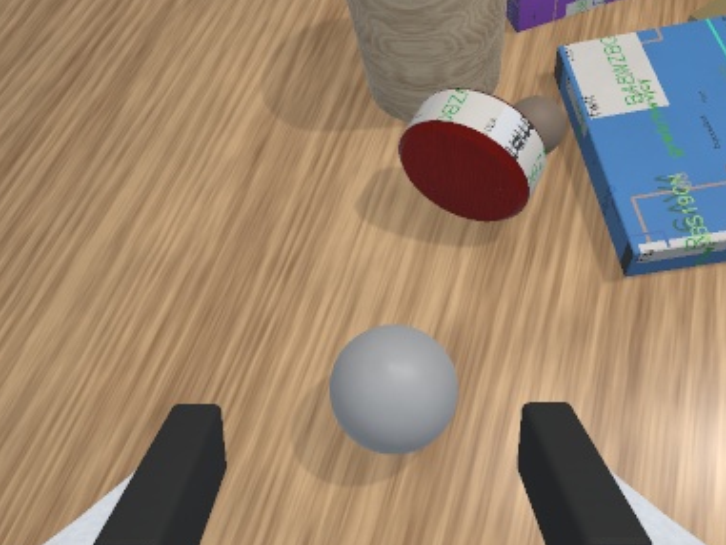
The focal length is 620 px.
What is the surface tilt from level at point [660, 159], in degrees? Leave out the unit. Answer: 0
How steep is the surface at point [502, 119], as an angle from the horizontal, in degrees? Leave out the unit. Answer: 25
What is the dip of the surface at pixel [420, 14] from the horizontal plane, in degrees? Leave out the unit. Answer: 88
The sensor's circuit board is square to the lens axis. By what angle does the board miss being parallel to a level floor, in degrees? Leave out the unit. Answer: 31
